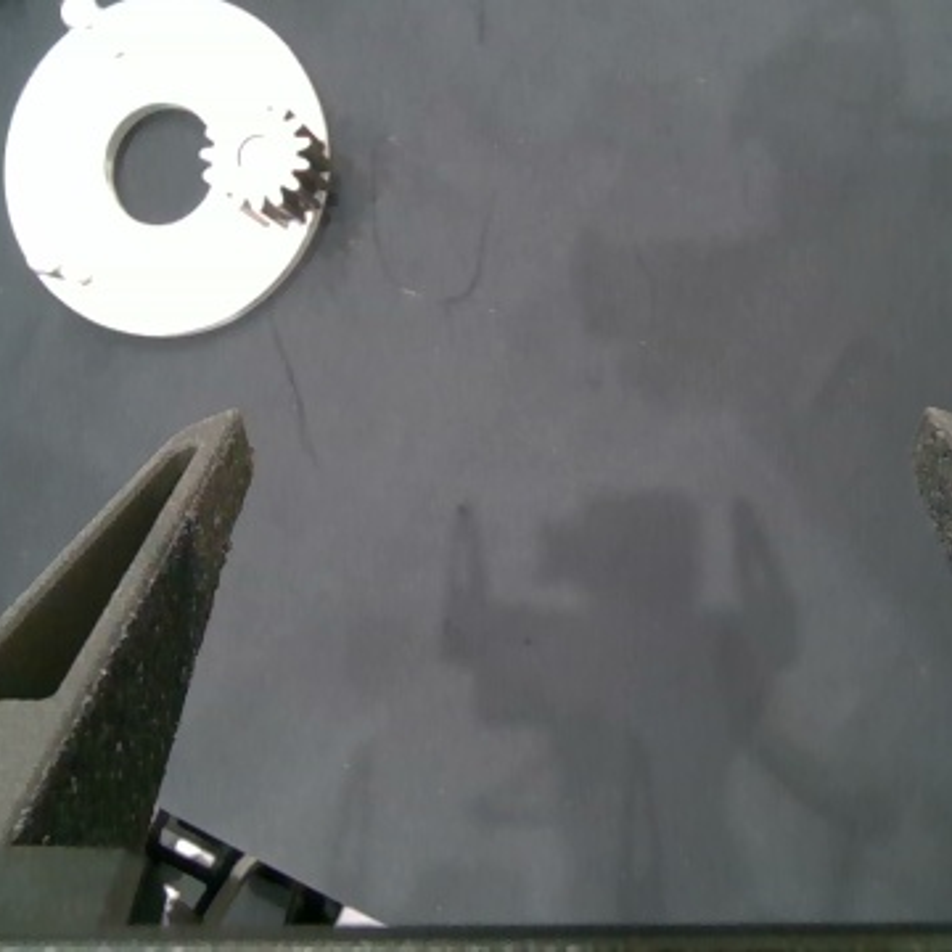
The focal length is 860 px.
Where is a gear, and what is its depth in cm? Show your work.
Pixel: (268, 159)
Edges: (259, 113), (273, 223)
Apparent size = sqrt((273 - 259)**2 + (223 - 113)**2) = 111 px
True size ~ 3.9 cm
Distance from the camera = focal length * true size / apparent size = 860 * 3.9 / 111 = 30.2 cm
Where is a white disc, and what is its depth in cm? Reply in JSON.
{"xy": [162, 54], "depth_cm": 34.2}
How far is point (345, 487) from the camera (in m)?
0.343
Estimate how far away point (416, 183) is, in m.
0.339
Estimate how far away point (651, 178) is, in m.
0.328
